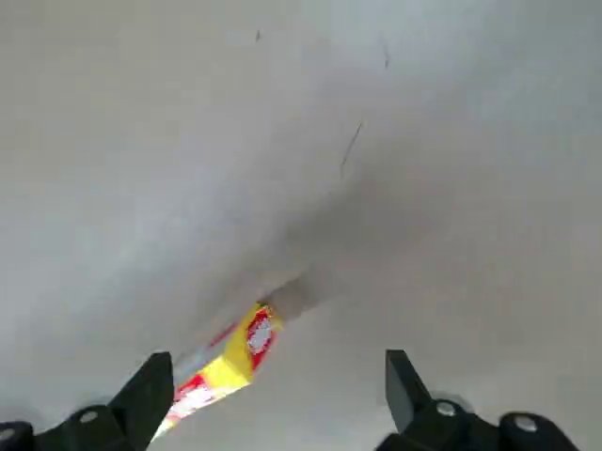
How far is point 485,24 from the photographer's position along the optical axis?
0.25m

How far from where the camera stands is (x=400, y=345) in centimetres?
37.7

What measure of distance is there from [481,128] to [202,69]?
228 millimetres

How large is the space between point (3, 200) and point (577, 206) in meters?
0.56

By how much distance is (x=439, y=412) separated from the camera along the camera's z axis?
0.09m

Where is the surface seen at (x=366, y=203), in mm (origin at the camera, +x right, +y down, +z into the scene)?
(56, -21, 322)

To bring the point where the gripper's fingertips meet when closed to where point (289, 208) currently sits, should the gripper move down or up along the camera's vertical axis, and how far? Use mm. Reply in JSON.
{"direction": "up", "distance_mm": 72}

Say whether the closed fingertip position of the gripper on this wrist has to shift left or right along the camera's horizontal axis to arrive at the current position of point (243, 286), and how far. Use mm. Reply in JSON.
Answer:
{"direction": "left", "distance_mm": 54}

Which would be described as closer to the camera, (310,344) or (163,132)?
(163,132)

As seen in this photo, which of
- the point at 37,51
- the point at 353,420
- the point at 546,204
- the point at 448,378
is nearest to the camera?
the point at 546,204

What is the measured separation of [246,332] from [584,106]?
0.33 m

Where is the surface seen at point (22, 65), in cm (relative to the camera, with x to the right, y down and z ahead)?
(-25.4, -14.7, 32.8)

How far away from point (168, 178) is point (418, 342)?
297 mm

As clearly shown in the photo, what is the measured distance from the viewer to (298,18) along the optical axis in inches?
10.70

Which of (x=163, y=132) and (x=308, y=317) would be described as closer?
(x=163, y=132)

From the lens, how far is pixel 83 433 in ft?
0.29

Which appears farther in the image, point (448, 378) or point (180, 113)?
point (448, 378)

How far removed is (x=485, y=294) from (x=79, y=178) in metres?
0.41

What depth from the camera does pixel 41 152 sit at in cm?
36.2

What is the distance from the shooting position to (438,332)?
0.36 meters

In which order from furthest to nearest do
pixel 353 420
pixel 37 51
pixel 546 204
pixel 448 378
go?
pixel 353 420 > pixel 448 378 > pixel 37 51 > pixel 546 204

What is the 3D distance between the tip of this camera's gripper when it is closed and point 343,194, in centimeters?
19.1

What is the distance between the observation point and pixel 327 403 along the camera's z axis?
0.43 metres

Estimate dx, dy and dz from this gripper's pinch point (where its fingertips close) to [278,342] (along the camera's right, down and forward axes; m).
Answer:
(-0.018, 0.074, 0.251)

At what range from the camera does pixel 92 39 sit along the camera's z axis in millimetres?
307

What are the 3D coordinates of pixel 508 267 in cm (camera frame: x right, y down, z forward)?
(18.3, 3.6, 32.1)

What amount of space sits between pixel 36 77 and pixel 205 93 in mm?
164
